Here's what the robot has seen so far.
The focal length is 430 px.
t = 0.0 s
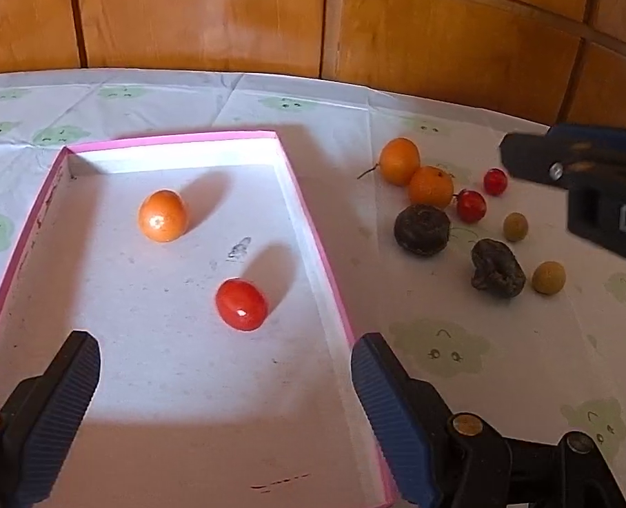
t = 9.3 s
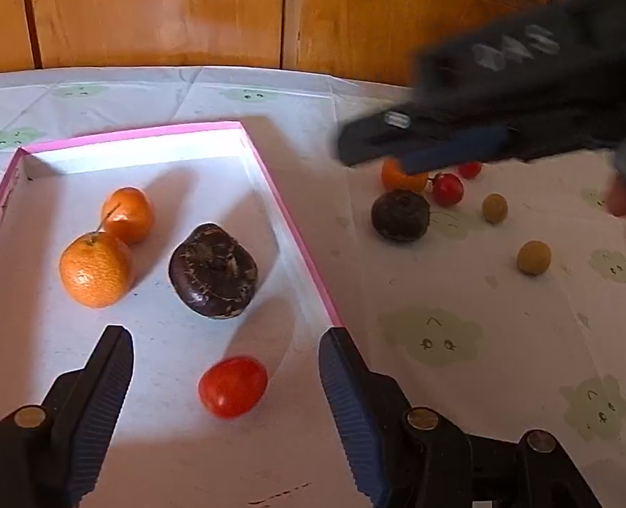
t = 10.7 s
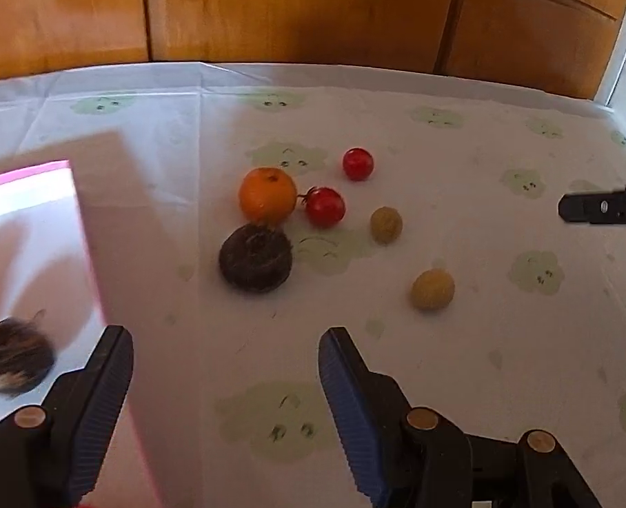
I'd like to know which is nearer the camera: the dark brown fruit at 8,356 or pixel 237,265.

the dark brown fruit at 8,356

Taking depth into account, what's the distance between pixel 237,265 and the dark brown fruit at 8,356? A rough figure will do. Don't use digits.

one hundred thirty-one millimetres

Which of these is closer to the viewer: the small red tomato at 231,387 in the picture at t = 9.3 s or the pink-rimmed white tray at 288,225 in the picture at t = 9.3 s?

the small red tomato

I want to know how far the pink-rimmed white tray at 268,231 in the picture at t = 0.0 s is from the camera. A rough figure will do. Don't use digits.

two hundred ninety-six millimetres

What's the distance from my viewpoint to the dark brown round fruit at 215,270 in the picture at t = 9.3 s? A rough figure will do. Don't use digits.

two hundred five millimetres

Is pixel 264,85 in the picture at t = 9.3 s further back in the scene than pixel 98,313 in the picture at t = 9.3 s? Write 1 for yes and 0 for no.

1

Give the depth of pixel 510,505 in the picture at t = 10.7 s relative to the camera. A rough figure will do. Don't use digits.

sixty-eight millimetres

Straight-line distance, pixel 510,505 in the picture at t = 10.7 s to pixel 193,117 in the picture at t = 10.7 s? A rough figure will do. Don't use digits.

three hundred sixty-eight millimetres

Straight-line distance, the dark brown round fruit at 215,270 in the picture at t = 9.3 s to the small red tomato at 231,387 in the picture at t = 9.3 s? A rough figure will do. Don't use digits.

sixty-four millimetres

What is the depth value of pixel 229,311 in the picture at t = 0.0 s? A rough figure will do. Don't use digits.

two hundred twenty millimetres

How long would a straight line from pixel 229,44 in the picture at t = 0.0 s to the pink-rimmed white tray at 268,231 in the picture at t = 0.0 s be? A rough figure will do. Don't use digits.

three hundred sixty-eight millimetres

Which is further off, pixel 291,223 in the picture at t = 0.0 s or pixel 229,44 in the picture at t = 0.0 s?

pixel 229,44 in the picture at t = 0.0 s

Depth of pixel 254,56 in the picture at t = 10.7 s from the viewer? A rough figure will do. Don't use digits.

four hundred seventy-three millimetres

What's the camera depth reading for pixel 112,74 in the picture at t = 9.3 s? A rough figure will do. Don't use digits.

four hundred fifty-seven millimetres

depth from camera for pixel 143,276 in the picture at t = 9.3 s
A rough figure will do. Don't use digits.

two hundred thirty millimetres

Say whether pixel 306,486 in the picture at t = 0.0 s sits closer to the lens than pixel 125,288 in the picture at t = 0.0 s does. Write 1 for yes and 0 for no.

1

